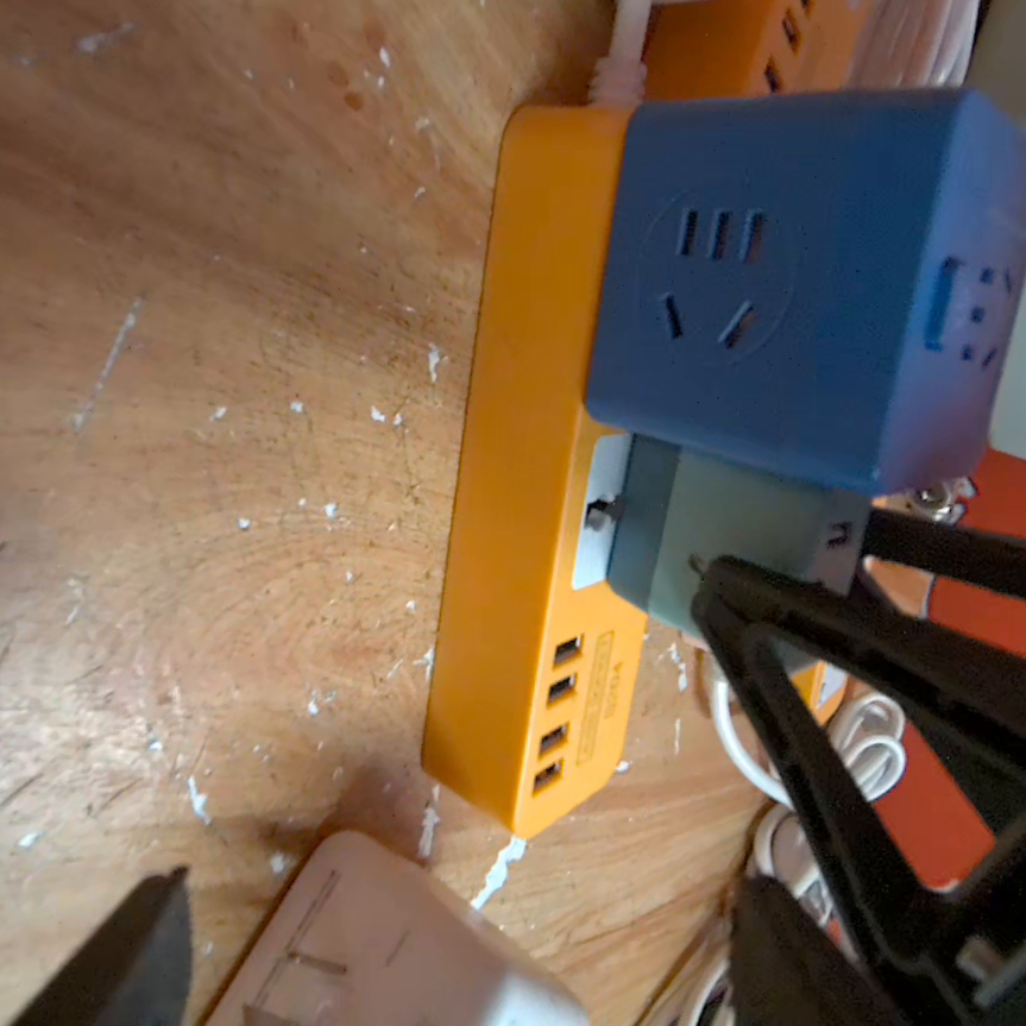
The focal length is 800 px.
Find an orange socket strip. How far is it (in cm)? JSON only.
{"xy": [518, 511], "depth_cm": 18.2}
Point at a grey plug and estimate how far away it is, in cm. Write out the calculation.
Position in the image: (717, 536)
Endpoints: (618, 523), (847, 584)
Apparent size = √((847 - 618)² + (584 - 523)²) = 237 px
Real size ≈ 4.8 cm
Distance = focal length · real size / apparent size = 800 · 4.8 / 237 = 16.2 cm
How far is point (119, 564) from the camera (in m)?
0.133
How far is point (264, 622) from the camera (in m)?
0.158
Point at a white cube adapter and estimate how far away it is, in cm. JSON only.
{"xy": [384, 1017], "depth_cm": 15.5}
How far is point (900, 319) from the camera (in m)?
0.126
